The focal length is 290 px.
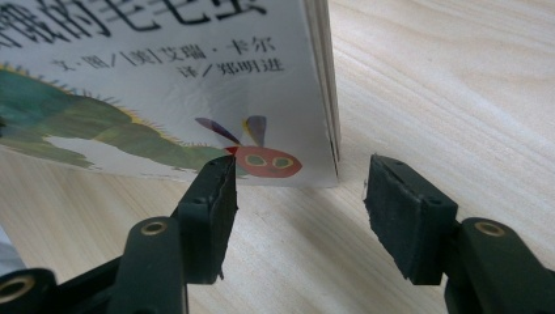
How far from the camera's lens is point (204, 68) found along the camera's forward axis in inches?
2.48

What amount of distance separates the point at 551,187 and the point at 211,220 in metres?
0.143

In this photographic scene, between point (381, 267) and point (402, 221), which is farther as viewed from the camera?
point (381, 267)

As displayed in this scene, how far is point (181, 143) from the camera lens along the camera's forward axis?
0.109m

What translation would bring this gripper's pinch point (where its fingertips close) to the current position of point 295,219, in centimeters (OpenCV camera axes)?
(0.0, 2.5, 3.3)

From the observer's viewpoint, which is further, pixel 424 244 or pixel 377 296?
pixel 377 296

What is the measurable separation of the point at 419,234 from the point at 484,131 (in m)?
0.095

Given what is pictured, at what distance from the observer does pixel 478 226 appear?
2.57 inches

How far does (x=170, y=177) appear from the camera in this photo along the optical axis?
166 mm

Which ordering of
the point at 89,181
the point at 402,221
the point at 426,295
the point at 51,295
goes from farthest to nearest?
the point at 89,181
the point at 426,295
the point at 402,221
the point at 51,295

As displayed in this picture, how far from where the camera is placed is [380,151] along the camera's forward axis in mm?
143

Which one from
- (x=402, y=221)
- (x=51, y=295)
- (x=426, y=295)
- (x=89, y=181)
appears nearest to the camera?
(x=51, y=295)

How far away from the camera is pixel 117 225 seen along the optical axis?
171mm

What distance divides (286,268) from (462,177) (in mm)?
94

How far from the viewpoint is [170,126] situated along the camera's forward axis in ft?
0.305

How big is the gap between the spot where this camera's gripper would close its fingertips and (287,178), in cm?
1.8

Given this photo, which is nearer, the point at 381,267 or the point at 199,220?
the point at 199,220

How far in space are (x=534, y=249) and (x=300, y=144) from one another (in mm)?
112

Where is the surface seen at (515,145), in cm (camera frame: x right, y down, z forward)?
(10.9, -0.5, 12.9)

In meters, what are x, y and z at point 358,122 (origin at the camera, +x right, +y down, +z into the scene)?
(0.043, -0.018, 0.150)

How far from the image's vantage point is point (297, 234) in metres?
0.143

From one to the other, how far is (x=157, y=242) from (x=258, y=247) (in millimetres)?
91

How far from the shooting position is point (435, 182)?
5.24 inches

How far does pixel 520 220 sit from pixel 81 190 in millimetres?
240

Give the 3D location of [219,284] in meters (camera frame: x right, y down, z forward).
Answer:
(-0.030, 0.066, 0.146)

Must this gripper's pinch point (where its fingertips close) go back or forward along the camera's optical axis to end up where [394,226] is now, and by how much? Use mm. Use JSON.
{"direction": "back", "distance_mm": 31}

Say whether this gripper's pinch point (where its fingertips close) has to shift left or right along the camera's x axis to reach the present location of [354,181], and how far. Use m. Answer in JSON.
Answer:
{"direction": "right", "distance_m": 0.030}
